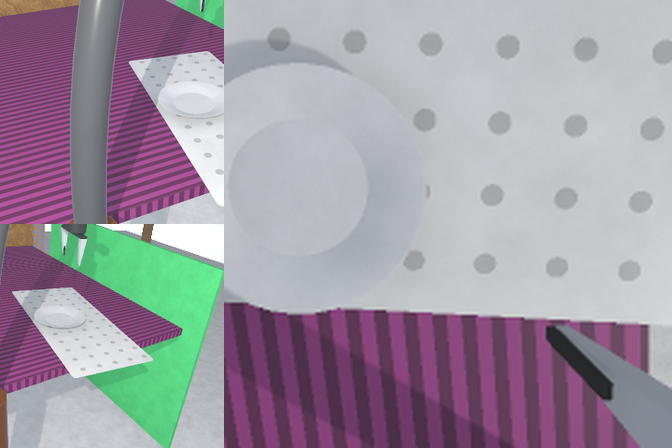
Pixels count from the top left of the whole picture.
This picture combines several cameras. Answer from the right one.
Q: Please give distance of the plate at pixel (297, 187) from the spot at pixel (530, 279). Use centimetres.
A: Just about 17.8 centimetres.
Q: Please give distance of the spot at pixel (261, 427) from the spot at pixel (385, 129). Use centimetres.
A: Just about 24.9 centimetres.
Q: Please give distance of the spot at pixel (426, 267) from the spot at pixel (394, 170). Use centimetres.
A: Just about 7.8 centimetres.
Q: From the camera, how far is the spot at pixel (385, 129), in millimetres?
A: Roughly 335 millimetres from the viewpoint.
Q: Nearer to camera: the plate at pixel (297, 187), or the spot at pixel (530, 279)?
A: Looks like the plate at pixel (297, 187).
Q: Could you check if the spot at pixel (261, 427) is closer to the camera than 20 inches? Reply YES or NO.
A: YES
